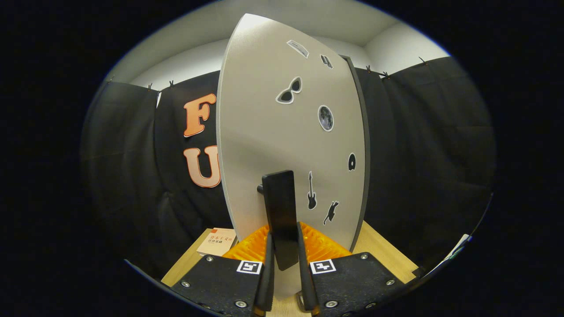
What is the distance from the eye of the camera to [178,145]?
67.7 cm

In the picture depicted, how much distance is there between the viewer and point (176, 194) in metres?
0.675

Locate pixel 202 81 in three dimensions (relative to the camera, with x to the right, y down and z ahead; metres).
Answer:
(-0.543, -0.616, 0.662)

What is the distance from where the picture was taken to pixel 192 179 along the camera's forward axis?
2.222 ft

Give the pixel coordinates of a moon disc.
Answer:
(325, 118)

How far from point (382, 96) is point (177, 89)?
4.586 ft

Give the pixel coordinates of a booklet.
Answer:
[218,241]

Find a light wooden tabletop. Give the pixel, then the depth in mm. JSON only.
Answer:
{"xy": [383, 253], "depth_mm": 204}

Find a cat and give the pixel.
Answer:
[330, 212]

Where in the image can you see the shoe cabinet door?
(264, 145)

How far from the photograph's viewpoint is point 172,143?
2.222 ft

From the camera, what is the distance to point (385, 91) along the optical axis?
0.662 metres

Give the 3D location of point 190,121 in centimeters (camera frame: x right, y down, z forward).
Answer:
(-55.3, -28.6, 66.9)

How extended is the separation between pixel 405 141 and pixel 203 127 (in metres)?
1.190

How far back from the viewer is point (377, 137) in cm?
68.2

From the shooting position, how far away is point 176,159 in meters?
0.678

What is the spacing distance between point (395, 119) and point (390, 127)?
9.1 centimetres

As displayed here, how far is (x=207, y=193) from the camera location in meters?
0.674

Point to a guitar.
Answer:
[311,194]

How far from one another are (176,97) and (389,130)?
1.387 m
